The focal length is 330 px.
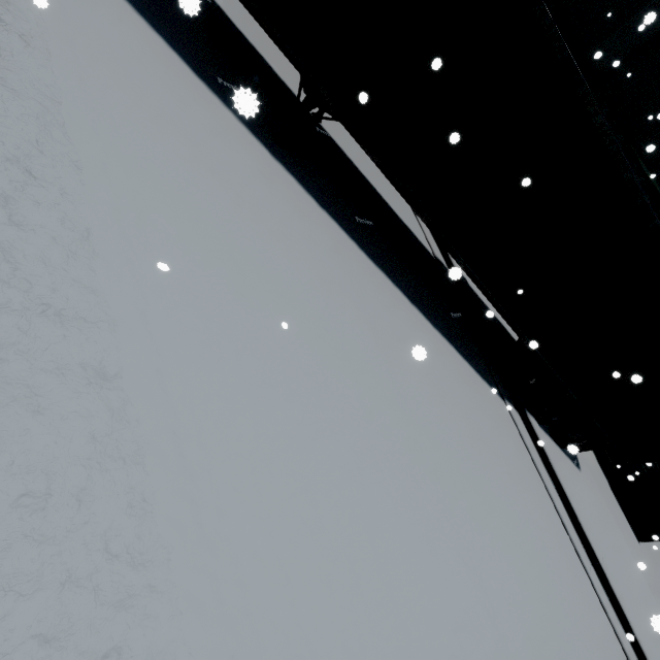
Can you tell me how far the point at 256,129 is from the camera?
20.3 ft

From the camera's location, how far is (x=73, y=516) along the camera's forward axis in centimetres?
240

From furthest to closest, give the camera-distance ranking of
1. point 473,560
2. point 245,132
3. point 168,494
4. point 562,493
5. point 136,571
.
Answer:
point 562,493, point 245,132, point 473,560, point 168,494, point 136,571

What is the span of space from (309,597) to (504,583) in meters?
4.19

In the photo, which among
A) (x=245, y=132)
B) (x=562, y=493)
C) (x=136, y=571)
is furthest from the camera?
(x=562, y=493)

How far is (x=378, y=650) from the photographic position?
3.65 meters

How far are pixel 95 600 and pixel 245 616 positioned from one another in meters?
1.29

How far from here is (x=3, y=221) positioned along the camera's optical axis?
2.85 meters

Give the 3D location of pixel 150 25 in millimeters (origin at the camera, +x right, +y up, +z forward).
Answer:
(-2927, 4956, 5367)

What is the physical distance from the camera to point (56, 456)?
97.3 inches

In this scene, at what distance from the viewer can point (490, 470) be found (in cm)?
681

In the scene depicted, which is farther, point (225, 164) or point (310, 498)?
point (225, 164)

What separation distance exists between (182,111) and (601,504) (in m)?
14.2

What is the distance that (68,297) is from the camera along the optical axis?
9.70 feet

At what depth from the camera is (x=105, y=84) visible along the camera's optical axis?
4297mm

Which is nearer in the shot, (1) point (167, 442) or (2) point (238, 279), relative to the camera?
(1) point (167, 442)

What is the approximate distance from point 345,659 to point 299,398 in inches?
107

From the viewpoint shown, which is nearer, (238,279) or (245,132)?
(238,279)

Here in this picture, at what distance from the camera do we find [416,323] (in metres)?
7.25

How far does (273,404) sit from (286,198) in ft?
12.4

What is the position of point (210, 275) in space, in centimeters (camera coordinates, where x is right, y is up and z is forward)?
(-151, 69, 418)

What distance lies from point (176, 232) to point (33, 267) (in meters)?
1.55

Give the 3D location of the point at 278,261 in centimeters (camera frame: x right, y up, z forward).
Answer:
(-79, 106, 512)
